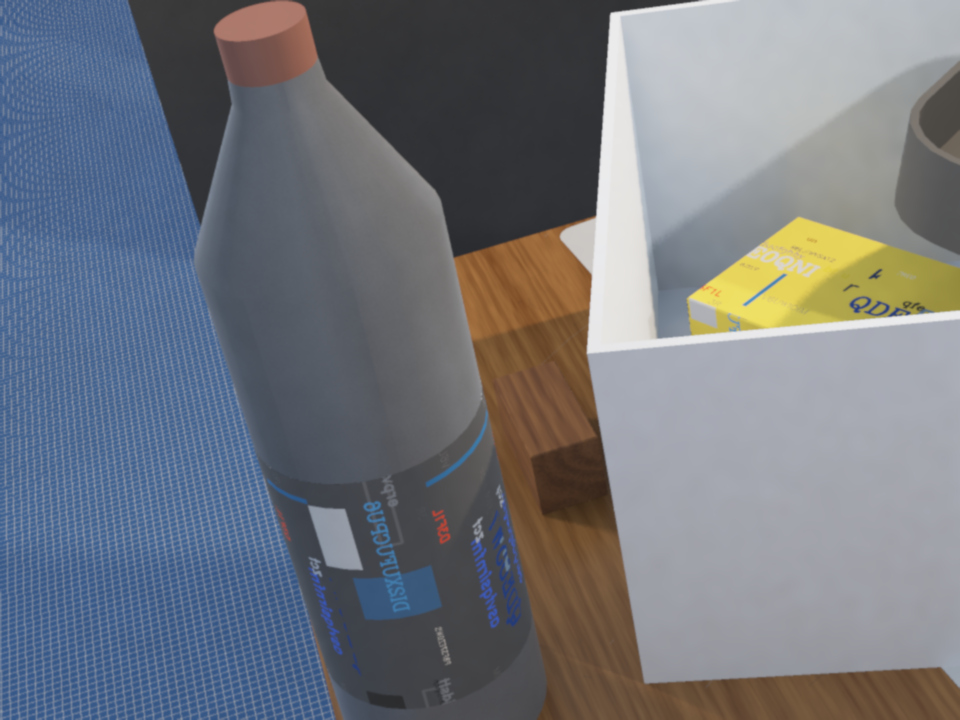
Find the real distance, not the image one, between the bottle seen at (362,392) and the surface at (442,201). Give it in meters.
Answer:
0.746 metres
please estimate depth for the bottle seen at (362,392)
Give it in meters.
Answer:
0.545 metres
nearer the camera? the surface at (6,139) or the surface at (699,304)
Answer:
the surface at (699,304)
How much farther away does the surface at (103,132) sit than the surface at (546,666) (meters)?
Answer:
2.405 metres
camera to the surface at (432,294) longer than camera to the surface at (442,201)? Yes or no?
Answer:
no
What is the depth value of the surface at (768,245) (meters)?
Answer:
0.808 metres
Measure the straight-line distance from the surface at (6,139) to the surface at (768,245). Give it in meters.
Answer:
2.605 metres
